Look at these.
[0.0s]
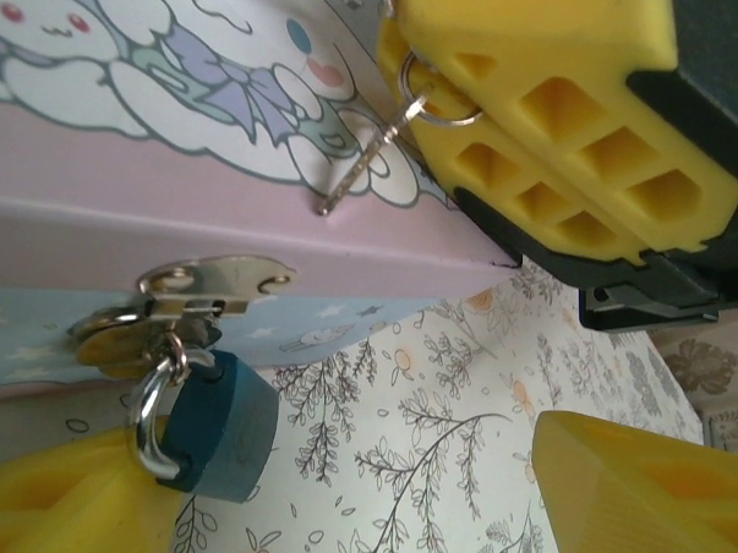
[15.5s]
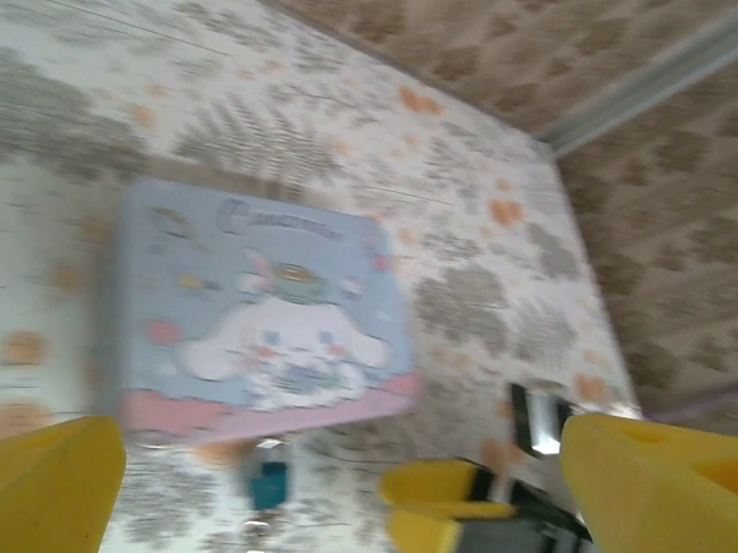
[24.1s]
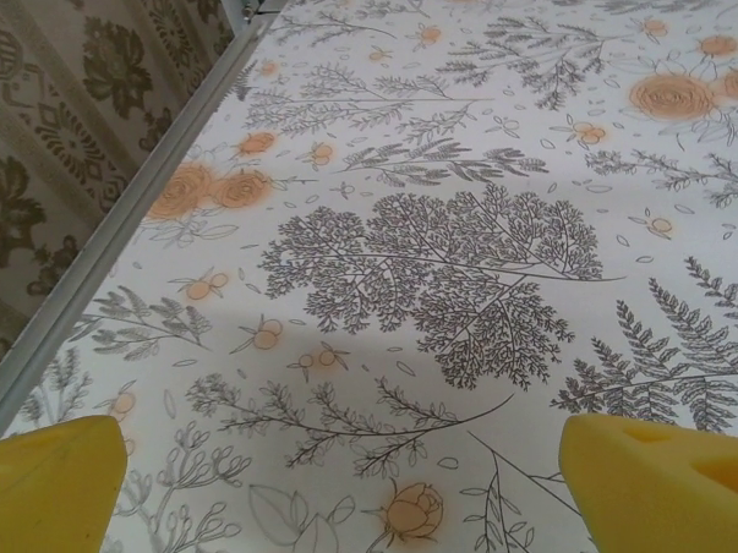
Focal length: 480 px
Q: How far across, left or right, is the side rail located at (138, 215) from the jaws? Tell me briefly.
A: About 0.130 metres to the left, I think.
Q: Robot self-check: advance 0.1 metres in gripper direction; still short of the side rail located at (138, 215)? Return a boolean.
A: true
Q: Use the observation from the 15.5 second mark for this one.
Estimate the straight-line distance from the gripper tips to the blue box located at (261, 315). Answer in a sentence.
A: That's about 0.160 metres.
